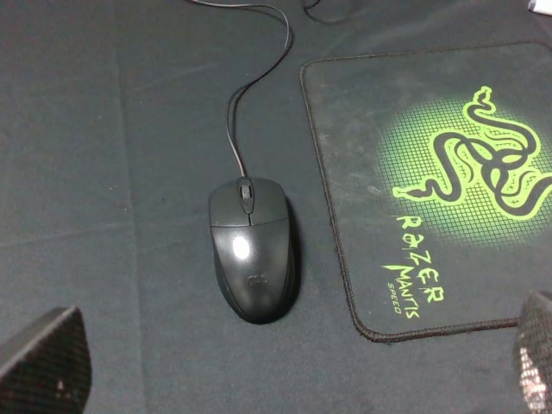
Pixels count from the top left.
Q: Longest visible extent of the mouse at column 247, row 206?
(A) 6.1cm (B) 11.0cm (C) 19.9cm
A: B
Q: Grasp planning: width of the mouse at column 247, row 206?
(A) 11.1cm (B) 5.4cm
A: B
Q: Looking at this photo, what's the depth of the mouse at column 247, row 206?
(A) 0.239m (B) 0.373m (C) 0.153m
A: B
